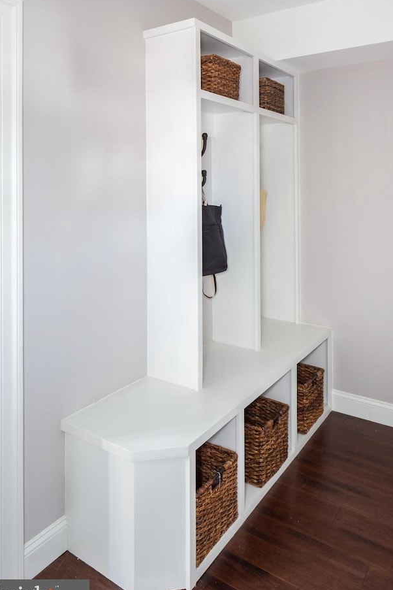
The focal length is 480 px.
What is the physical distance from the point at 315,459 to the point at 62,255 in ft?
5.78

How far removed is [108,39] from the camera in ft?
6.66

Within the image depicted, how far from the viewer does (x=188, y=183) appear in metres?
2.13

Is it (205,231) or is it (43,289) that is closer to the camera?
(43,289)

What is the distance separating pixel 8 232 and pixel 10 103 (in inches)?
17.2

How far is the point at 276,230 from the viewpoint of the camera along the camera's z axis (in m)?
3.30

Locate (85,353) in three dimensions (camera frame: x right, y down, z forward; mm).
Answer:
(-469, 247, 2033)

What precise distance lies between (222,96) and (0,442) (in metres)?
1.79

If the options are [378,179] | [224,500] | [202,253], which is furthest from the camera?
[378,179]

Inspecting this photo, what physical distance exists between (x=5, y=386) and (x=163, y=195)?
1086 millimetres

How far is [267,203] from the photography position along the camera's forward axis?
130 inches

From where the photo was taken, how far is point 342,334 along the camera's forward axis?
3.17 metres

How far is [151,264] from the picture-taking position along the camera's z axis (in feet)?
7.61

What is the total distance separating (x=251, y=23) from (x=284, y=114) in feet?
1.83

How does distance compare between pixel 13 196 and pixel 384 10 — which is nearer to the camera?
pixel 13 196

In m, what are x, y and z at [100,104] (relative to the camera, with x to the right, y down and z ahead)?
(-0.40, -0.79, 2.01)

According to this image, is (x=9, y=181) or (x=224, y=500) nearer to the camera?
(x=9, y=181)

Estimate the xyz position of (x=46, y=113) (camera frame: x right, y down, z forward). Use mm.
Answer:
(-555, -672, 1782)

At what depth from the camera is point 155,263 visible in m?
2.31

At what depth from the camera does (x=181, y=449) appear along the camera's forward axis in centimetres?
171

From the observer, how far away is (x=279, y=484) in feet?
7.96

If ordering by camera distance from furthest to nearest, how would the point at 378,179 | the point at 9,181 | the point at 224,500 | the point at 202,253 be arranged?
the point at 378,179
the point at 202,253
the point at 224,500
the point at 9,181

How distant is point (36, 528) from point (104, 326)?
841 mm
